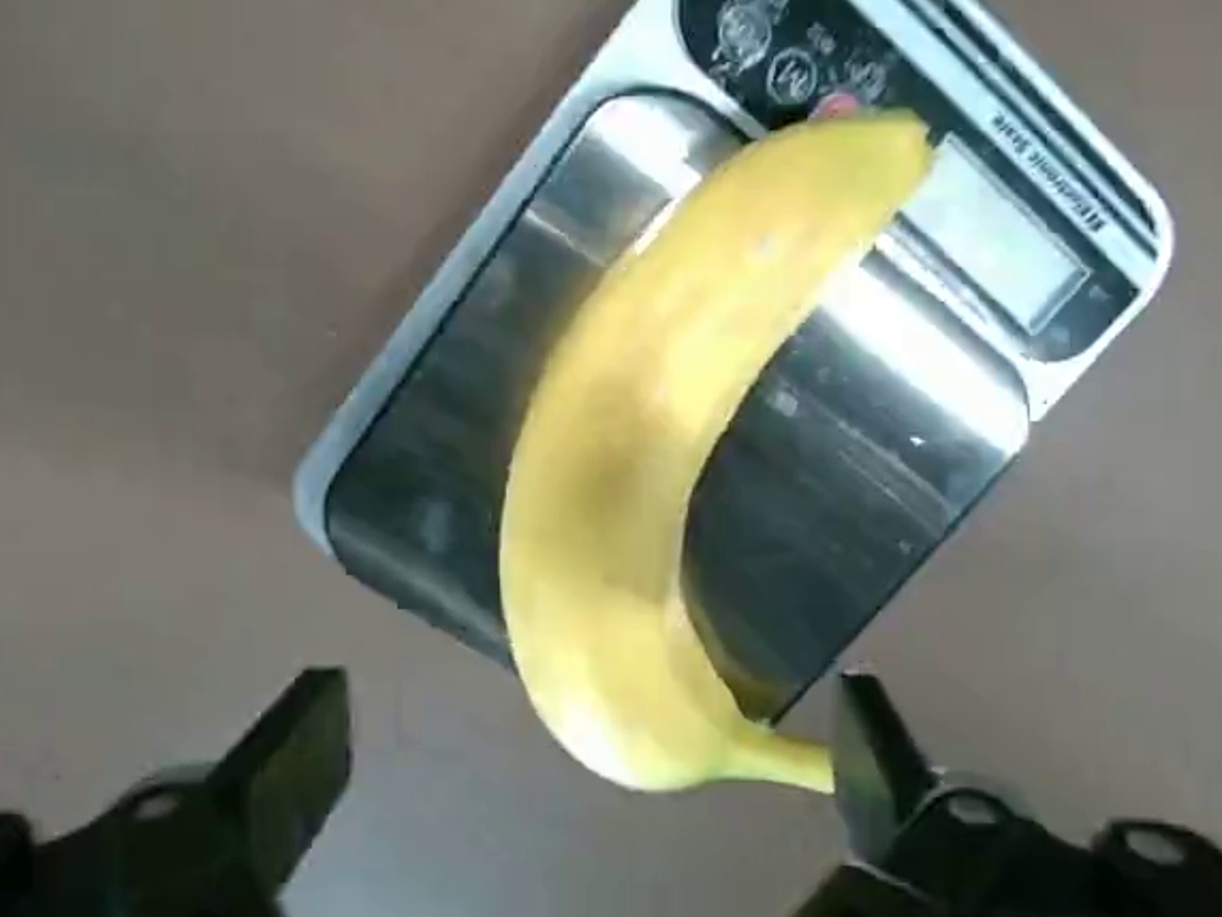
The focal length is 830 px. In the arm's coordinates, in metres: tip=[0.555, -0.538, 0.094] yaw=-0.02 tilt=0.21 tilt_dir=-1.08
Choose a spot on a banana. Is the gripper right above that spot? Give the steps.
Banana: pixel (629, 449)
Going straight down, the gripper lands at: (591, 601)
Offset right in the image: about 0.008 m
Offset up in the image: about 0.035 m
Image right, in the arm's axes = (cos(yaw), sin(yaw)) = (cos(-0.02), sin(-0.02)) = (1.000, -0.020)
Image up, in the arm's axes = (-sin(yaw), cos(yaw)) = (0.020, 1.000)
Move = offset right * image right + offset up * image up = 0.008 * (1.000, -0.020) + 0.035 * (0.020, 1.000) = (0.009, 0.035) m
Target = tip + move = (0.555, -0.538) + (0.009, 0.035) = (0.564, -0.503) m
Distance to move = sqrt(0.009^2 + 0.035^2) = 0.036 m
Lined up (within 0.02 m)? 0.036 >= 0.02, so no
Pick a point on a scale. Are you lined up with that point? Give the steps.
Scale: pixel (441, 458)
Going straight down, the gripper lands at: (591, 601)
Offset right in the image: about -0.037 m
Offset up in the image: about 0.020 m
Image right, in the arm's axes = (cos(yaw), sin(yaw)) = (cos(-0.02), sin(-0.02)) = (1.000, -0.020)
Image up, in the arm's axes = (-sin(yaw), cos(yaw)) = (0.020, 1.000)
Move = offset right * image right + offset up * image up = -0.037 * (1.000, -0.020) + 0.020 * (0.020, 1.000) = (-0.037, 0.021) m
Target = tip + move = (0.555, -0.538) + (-0.037, 0.021) = (0.518, -0.517) m
Distance to move = sqrt((-0.037)^2 + 0.021^2) = 0.043 m
Lined up (within 0.02 m)? 0.043 >= 0.02, so no
